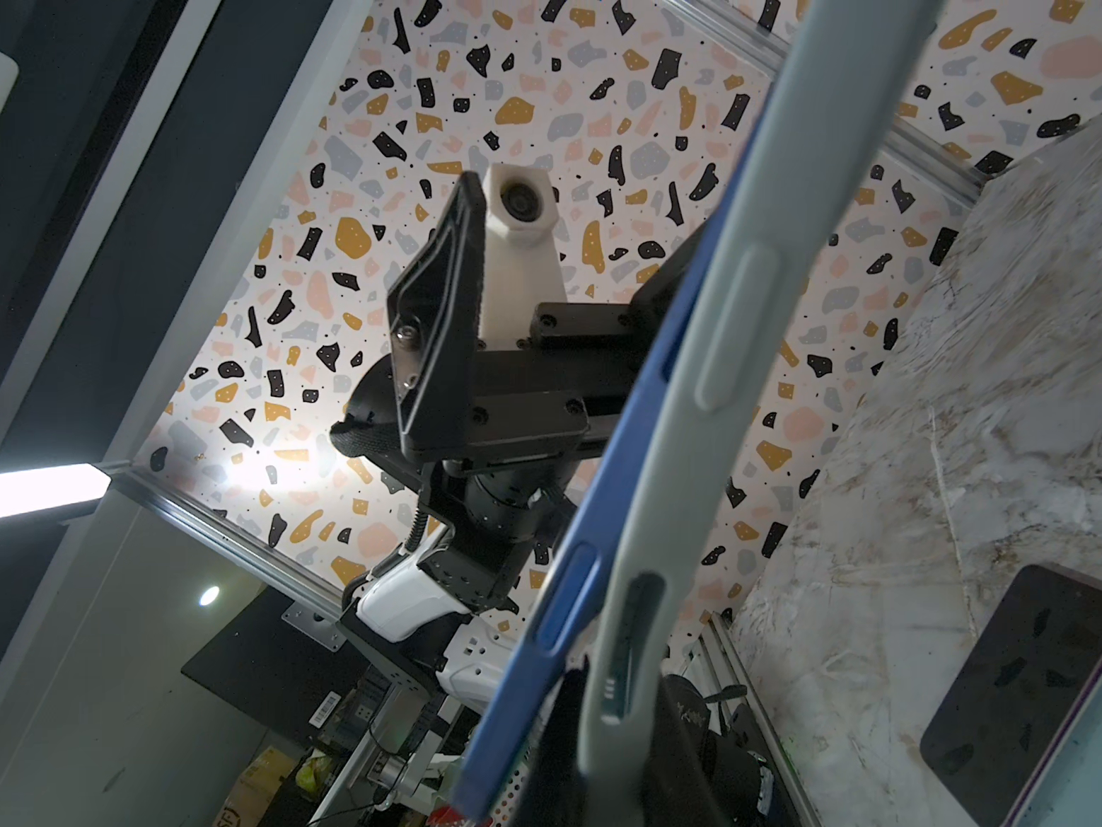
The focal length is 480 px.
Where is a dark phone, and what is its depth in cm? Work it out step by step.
Location: (1054, 632)
Edges: (956, 799), (1084, 578)
Apparent size = √((1084 - 956)² + (799 - 578)²) = 255 px
True size ≈ 14.9 cm
Distance = focal length × true size / apparent size = 480 × 14.9 / 255 = 28.0 cm
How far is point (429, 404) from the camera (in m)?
0.153
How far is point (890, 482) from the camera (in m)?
0.527
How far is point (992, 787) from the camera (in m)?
0.277
